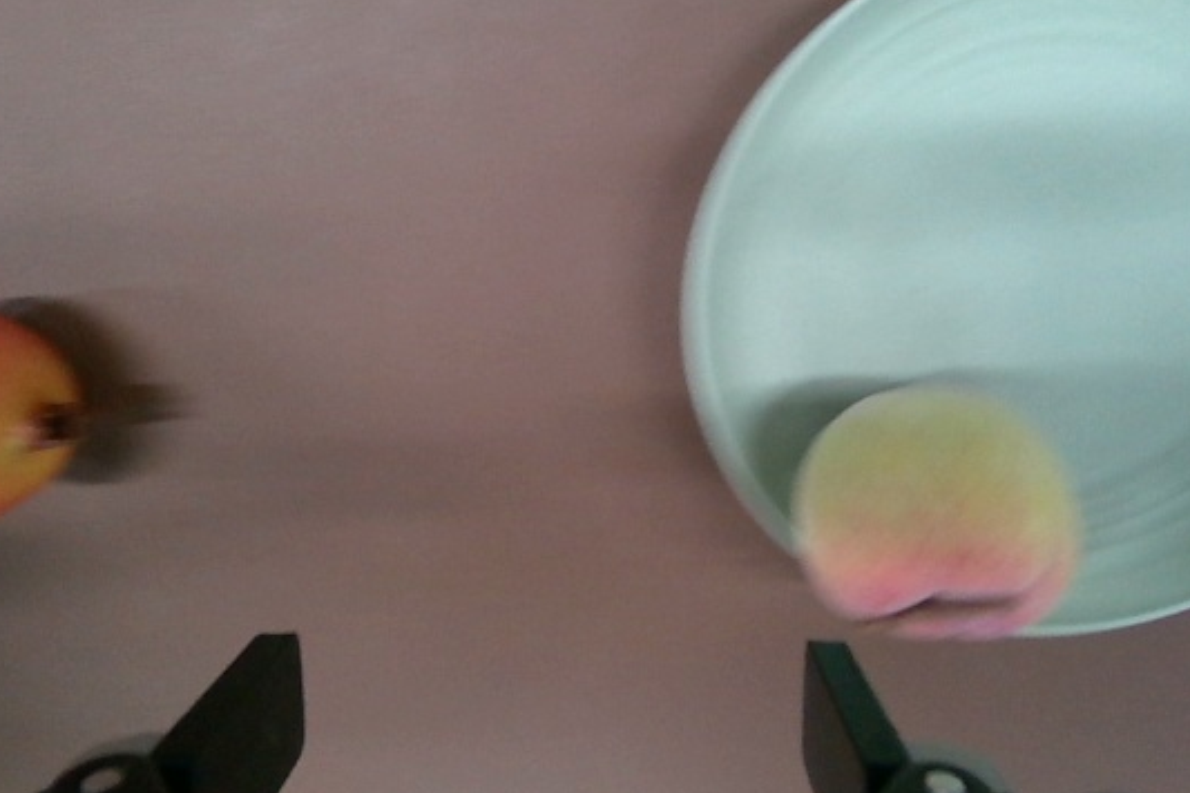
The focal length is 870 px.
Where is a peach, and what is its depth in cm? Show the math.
Pixel: (932, 508)
Edges: (793, 512), (1077, 512)
Size in pixels = 1077 - 793 = 284 px
Real size ≈ 7.8 cm
Depth = focal length × real size / size in pixels = 870 × 7.8 / 284 = 23.9 cm
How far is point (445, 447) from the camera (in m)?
0.33
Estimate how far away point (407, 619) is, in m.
0.35
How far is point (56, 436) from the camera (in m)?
0.30
